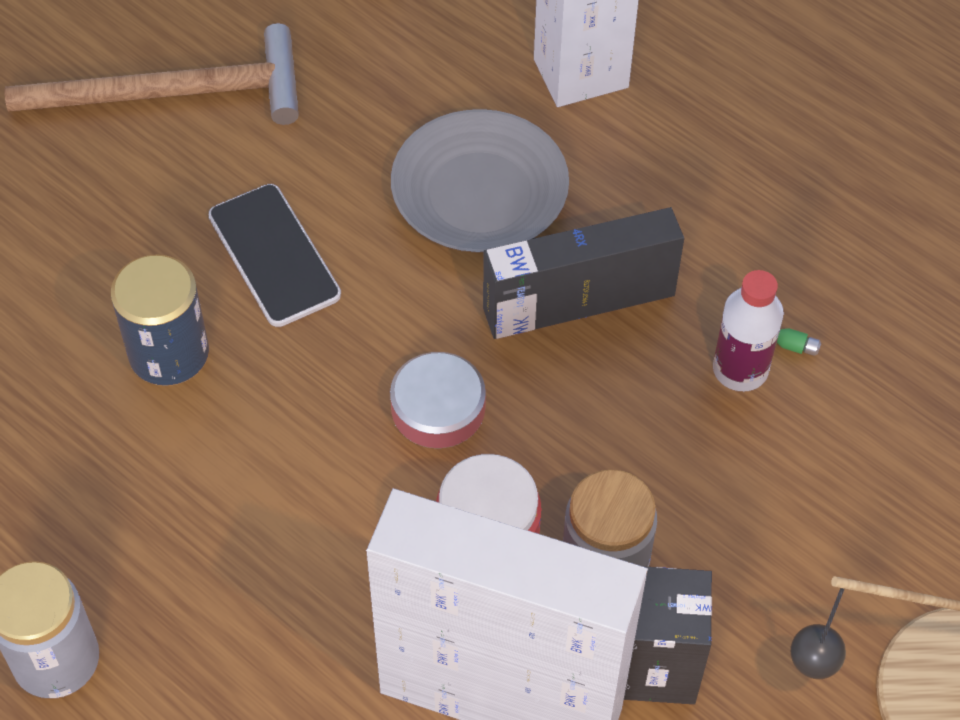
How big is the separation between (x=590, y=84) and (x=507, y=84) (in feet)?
0.286

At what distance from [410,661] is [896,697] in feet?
1.329

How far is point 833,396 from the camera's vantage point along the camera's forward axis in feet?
5.732

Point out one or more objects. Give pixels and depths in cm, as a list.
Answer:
- can (438,399): 170.2 cm
- ball (817,653): 147.6 cm

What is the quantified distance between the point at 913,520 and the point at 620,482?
28.1 cm

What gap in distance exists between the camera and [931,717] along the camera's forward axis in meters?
1.569

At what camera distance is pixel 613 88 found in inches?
75.98

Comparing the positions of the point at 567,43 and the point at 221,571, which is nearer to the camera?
the point at 221,571

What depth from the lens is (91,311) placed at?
179.1cm

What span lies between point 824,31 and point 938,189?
22.3cm

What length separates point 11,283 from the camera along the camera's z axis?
1.807 metres

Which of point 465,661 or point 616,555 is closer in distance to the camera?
point 465,661

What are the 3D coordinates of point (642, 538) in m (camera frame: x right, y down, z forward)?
(0.133, 0.146, 1.571)

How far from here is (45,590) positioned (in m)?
1.508

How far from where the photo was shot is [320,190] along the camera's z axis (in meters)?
1.867

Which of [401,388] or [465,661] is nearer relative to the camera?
[465,661]

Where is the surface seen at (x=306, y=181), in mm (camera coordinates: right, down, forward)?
(-169, -174, 1873)

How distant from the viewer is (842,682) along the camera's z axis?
5.249 ft
